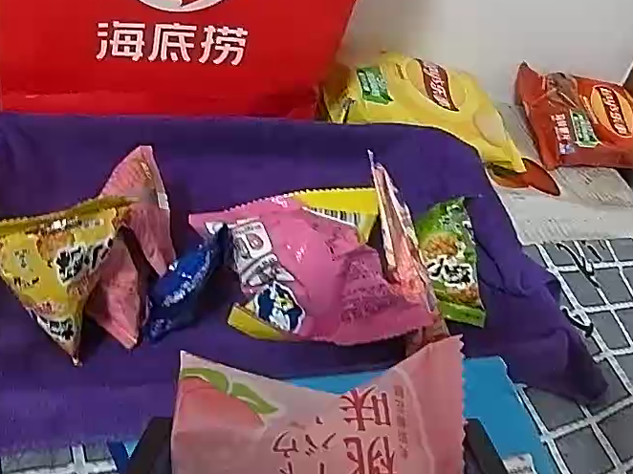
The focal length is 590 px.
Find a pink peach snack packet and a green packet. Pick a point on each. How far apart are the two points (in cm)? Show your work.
Pink peach snack packet: at (324, 468), depth ≈ 10.1 cm
Green packet: at (447, 253), depth ≈ 34.7 cm
Offset in the image plane ≈ 9.4 cm
Depth offset = 34.7 - 10.1 = 24.6 cm
Total distance = sqrt(offset in the image plane^2 + depth offset^2) = sqrt(9.4^2 + 24.6^2) = 26.3 cm
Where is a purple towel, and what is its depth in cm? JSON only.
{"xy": [36, 394], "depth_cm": 22.5}
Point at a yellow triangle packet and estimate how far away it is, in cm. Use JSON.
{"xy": [52, 269], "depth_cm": 23.6}
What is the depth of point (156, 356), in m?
0.29
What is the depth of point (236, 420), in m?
0.11
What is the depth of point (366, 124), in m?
0.43
